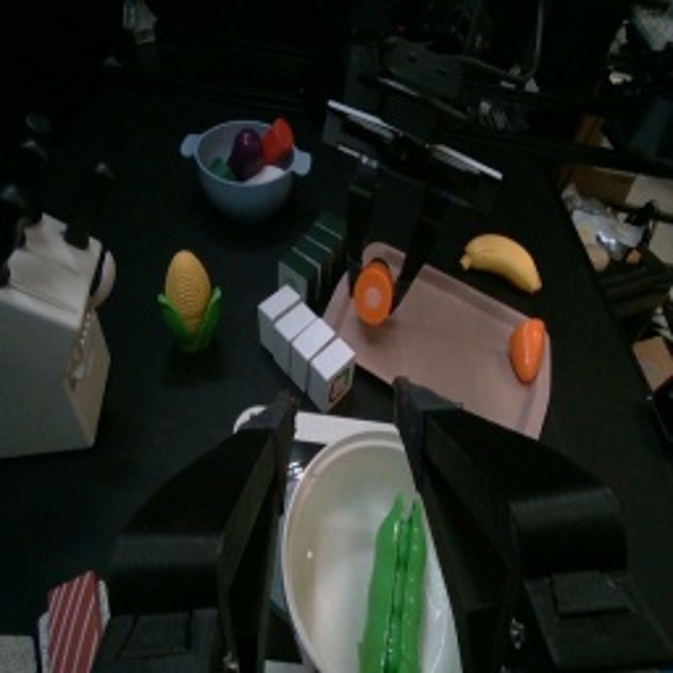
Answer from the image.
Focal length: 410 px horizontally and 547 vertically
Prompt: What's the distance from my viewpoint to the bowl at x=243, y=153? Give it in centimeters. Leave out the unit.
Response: 53.4

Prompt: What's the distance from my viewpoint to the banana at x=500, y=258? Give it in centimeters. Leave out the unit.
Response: 52.3

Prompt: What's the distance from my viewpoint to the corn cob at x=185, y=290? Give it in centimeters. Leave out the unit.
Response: 37.6

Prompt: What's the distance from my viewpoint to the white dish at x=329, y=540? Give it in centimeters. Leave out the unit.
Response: 27.2

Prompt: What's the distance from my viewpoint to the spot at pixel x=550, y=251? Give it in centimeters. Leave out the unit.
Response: 59.4

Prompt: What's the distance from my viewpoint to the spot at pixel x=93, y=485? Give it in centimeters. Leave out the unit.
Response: 33.5

